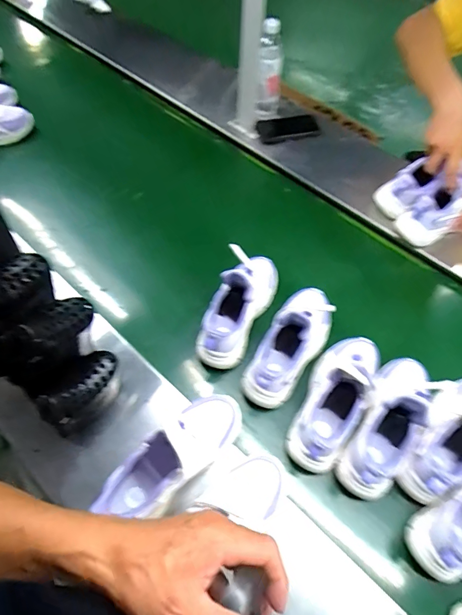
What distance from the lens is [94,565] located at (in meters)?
0.262

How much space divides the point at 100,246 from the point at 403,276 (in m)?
0.792

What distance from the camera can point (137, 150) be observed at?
1.204 m

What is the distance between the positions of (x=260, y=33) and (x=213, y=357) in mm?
700

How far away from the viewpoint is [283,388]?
0.662m

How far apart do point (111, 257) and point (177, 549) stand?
94.1 centimetres

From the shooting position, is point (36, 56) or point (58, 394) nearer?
point (58, 394)

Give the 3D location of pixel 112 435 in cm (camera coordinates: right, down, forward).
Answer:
(-19.2, 20.9, 62.5)

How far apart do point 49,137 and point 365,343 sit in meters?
1.003

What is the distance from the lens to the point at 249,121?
39.41 inches

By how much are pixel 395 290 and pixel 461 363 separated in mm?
186

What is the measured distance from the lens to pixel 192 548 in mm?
269

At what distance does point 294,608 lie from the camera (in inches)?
20.71

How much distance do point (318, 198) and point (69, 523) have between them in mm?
836

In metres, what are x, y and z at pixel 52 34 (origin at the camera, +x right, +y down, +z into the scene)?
(-0.614, -0.940, 1.328)

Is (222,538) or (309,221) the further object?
(309,221)

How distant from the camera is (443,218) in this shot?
0.772 metres

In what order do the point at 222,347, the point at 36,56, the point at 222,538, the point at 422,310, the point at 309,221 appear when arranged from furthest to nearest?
the point at 36,56, the point at 309,221, the point at 422,310, the point at 222,347, the point at 222,538

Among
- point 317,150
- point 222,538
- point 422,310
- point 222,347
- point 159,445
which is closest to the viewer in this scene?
point 222,538

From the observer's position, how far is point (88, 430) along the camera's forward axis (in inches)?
24.47

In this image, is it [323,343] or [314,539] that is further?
[323,343]

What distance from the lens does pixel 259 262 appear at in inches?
30.16

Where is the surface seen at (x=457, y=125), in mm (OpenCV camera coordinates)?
(412, -332, 701)
